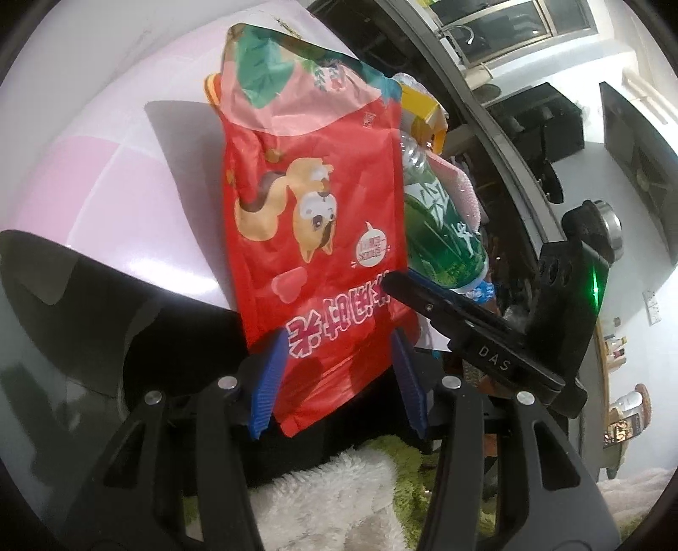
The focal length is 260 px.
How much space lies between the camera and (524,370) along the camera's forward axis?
0.11 meters

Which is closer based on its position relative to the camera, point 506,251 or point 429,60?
point 429,60

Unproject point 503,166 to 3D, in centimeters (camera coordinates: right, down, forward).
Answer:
(66.7, -42.5, 86.0)

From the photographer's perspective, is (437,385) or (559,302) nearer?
(437,385)

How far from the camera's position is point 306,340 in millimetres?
126

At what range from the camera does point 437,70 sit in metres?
0.97

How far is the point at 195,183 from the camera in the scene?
0.336ft

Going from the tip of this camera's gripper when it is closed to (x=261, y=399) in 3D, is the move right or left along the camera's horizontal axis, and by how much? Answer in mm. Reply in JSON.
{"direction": "left", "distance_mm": 25}

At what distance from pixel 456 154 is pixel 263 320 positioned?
135.4 centimetres

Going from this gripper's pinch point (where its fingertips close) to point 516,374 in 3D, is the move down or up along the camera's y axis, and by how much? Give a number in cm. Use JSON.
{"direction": "down", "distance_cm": 2.3}

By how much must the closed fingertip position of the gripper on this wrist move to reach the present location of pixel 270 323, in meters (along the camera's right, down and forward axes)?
(-0.031, -0.011, -0.018)

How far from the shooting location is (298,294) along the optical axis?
12.2 centimetres

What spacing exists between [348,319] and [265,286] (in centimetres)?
5.5

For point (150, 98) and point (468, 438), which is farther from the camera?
point (150, 98)

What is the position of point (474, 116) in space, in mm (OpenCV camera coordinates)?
(669, -764, 1012)

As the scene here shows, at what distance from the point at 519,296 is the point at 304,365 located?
3.888 ft

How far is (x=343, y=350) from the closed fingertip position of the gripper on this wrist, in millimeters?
17

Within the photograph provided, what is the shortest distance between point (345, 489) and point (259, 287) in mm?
130

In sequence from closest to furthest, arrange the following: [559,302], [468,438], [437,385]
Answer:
[468,438] < [437,385] < [559,302]

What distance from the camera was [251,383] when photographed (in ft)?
0.25

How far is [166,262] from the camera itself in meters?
0.08

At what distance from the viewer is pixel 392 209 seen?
0.523 feet

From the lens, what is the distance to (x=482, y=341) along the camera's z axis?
4.90 inches

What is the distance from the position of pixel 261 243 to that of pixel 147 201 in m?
0.05

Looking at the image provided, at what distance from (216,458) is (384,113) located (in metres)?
0.18

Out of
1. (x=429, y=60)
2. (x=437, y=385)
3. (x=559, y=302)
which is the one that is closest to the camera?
(x=437, y=385)

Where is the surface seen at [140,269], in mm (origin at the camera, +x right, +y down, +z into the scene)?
(-73, 0, 75)
